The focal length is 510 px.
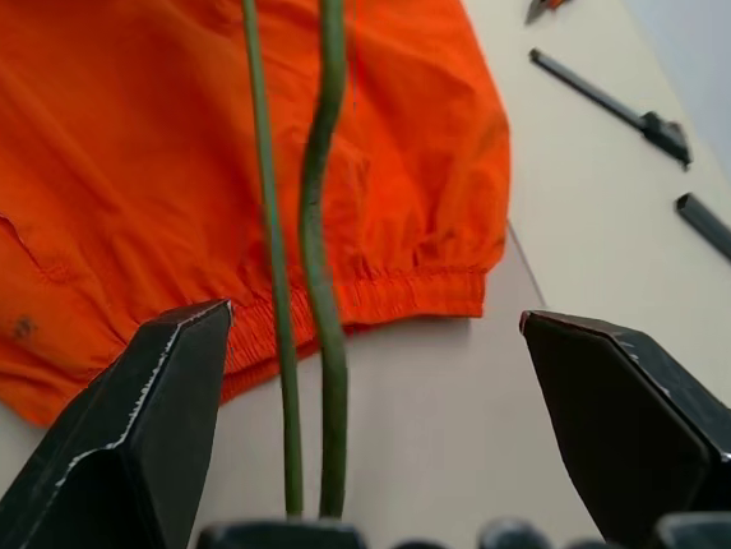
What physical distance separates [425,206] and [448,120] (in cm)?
5.9

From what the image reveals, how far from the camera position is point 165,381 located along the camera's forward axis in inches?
2.54

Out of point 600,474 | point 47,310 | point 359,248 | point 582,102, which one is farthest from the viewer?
point 582,102

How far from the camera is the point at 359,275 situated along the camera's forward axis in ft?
0.812

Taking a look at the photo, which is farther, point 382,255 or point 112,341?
point 382,255

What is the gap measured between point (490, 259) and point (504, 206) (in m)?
0.038

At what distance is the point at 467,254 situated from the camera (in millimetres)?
281

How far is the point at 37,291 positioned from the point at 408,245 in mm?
174

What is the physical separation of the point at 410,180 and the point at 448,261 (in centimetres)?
5.6

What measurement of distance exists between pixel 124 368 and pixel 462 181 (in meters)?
0.259

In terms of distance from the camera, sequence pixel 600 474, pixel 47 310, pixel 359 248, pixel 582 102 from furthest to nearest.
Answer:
pixel 582 102 → pixel 359 248 → pixel 47 310 → pixel 600 474

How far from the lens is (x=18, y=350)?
165 millimetres

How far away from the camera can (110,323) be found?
184mm

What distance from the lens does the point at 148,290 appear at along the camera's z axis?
200mm

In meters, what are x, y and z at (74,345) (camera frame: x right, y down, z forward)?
(-0.101, 0.025, 0.172)

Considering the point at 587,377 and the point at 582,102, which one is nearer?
the point at 587,377

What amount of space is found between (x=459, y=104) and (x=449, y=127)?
0.018m

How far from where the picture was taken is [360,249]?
253 mm

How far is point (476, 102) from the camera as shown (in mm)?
316

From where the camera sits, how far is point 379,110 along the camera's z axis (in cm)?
30.9

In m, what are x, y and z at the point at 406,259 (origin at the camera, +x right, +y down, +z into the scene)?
(0.022, -0.008, 0.269)

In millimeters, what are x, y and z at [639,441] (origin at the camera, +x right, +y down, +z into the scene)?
(36, 22, 67)

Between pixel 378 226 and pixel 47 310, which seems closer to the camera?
pixel 47 310
